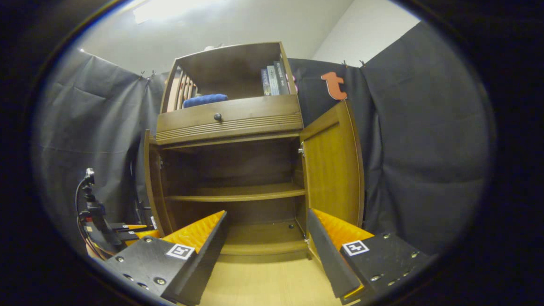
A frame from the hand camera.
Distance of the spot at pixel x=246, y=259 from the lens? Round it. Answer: It's about 50 cm away.
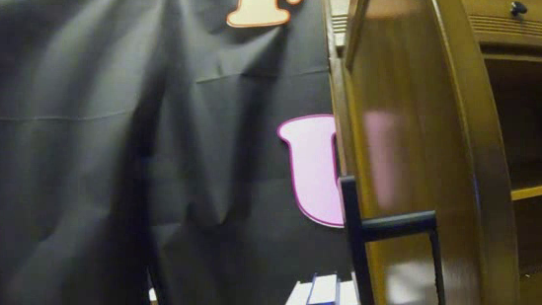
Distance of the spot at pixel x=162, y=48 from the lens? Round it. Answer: It's about 67 cm away.
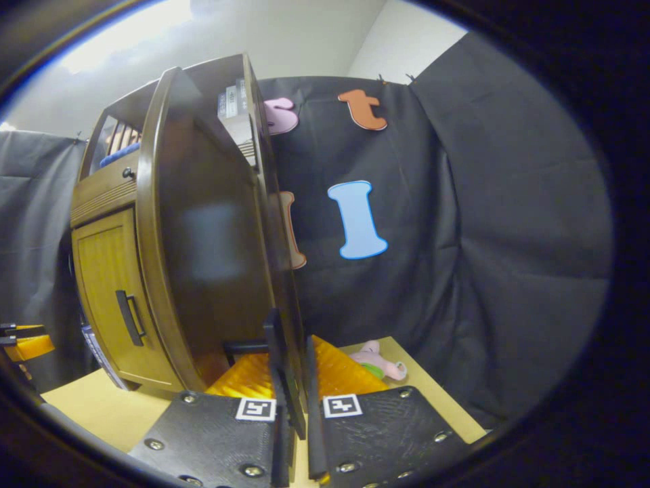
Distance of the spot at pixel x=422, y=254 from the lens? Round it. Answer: It's about 80 cm away.
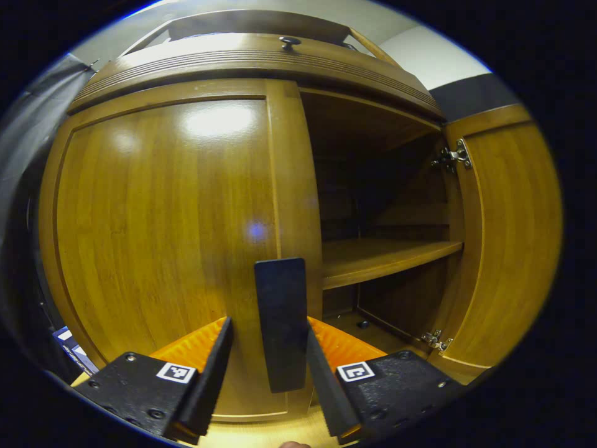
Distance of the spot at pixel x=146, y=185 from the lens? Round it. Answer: It's about 10 cm away.
